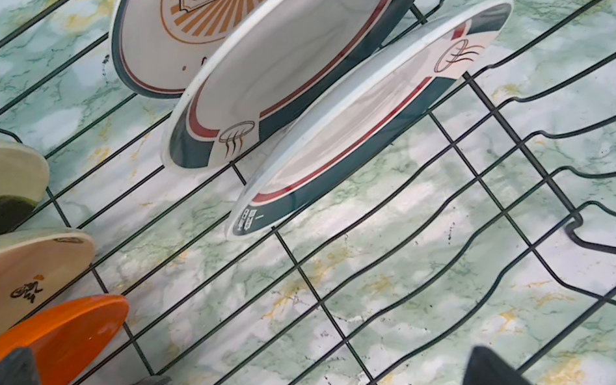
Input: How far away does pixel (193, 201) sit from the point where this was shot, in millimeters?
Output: 320
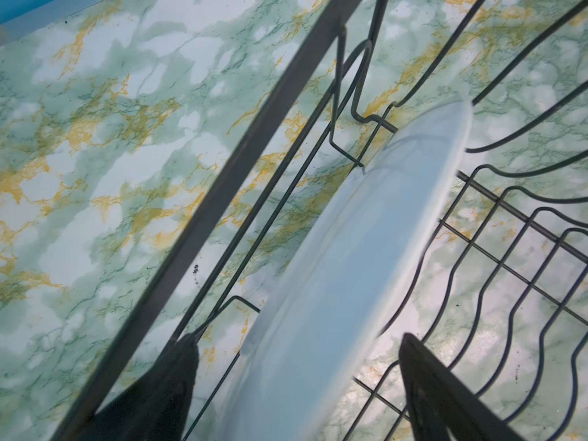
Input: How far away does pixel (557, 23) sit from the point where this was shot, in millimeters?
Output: 197
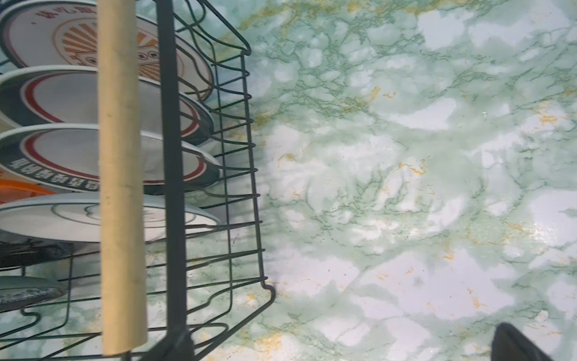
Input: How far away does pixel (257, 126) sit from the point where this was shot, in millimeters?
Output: 379
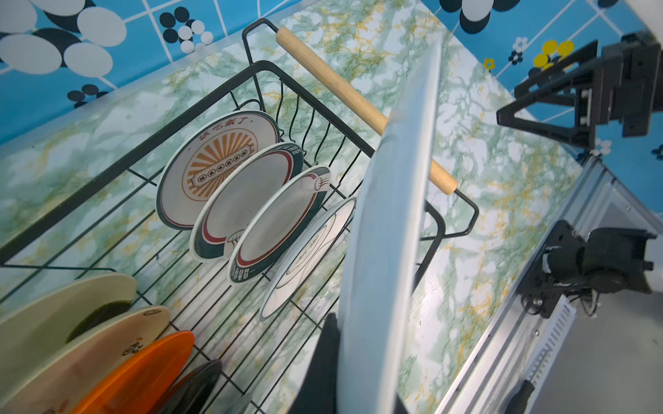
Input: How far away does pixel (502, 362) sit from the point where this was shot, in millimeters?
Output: 403
